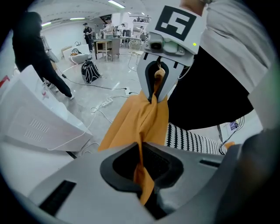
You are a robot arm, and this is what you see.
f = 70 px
What is the distance between the camera and the surface at (x=114, y=81)?
Answer:
1.3 metres
Depth of the surface at (x=79, y=100) from the viewer?
Answer:
1.0 metres
Identify whichever of the surface at (x=109, y=73) and the surface at (x=121, y=100) lies farther from the camera.
Answer:
the surface at (x=109, y=73)
Tell me the distance from the viewpoint to the surface at (x=94, y=60).
Answer:
1.9 metres
Find the distance between the surface at (x=118, y=85) and the camera.
Answer:
1.2 metres
How far apart are the surface at (x=79, y=100) and the surface at (x=118, y=85) in real space, point to point?
Answer:
0.8 metres
The surface at (x=121, y=100) to the surface at (x=114, y=81), how far?
Answer:
0.5 metres
What is the Euclidean distance between the surface at (x=111, y=94) and the surface at (x=94, y=60)?
Answer:
2.1 metres
